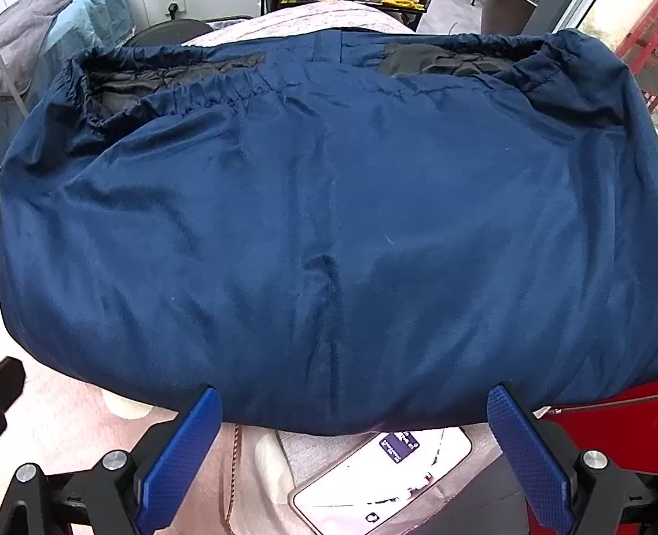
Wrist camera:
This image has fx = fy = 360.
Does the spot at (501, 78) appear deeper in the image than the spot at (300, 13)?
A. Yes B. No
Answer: B
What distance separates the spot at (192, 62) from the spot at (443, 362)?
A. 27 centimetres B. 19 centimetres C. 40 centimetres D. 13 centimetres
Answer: C
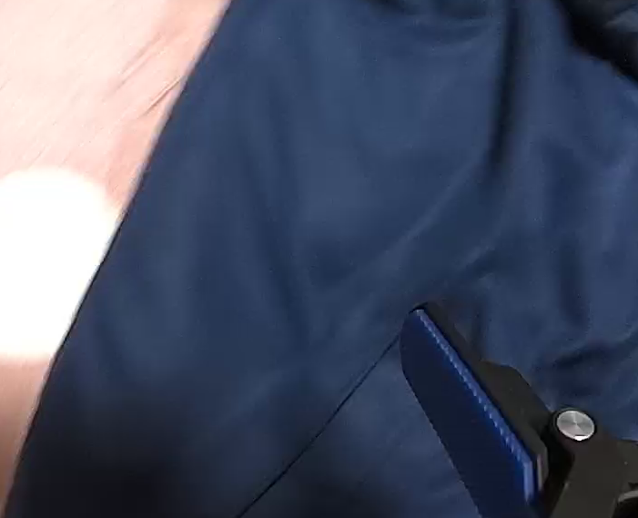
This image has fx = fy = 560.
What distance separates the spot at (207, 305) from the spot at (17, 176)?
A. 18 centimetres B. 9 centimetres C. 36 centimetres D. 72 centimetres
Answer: B
